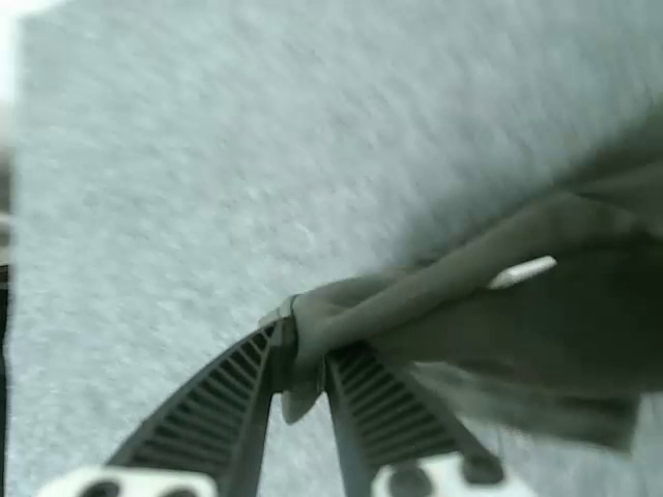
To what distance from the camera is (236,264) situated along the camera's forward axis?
319mm

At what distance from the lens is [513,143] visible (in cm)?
25.7

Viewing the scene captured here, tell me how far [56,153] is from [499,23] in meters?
0.361

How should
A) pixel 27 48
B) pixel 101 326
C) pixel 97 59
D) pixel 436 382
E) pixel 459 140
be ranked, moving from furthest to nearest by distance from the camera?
1. pixel 27 48
2. pixel 97 59
3. pixel 101 326
4. pixel 459 140
5. pixel 436 382

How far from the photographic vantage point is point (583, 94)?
0.809ft

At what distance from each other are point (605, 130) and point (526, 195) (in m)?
0.049

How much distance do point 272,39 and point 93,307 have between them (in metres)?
0.242

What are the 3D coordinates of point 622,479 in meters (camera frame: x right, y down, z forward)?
(0.138, 0.109, 0.220)

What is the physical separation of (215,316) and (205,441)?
0.242 m

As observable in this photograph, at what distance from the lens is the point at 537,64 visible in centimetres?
25.7

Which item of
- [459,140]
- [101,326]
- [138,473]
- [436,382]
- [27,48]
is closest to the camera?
[138,473]

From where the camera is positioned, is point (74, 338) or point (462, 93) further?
point (74, 338)

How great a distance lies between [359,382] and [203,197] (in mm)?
261

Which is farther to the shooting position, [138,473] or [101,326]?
[101,326]

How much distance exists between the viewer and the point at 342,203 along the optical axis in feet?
0.963

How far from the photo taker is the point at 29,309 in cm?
39.2

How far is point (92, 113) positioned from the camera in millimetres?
391

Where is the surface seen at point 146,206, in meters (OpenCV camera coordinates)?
(-0.140, -0.032, 0.357)

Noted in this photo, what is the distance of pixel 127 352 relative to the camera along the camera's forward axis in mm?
345

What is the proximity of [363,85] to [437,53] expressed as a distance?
0.158 ft

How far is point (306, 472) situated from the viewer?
0.278m

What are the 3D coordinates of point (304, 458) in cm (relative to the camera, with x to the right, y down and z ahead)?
(-1.6, 12.5, 28.0)

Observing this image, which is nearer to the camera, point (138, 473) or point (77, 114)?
point (138, 473)
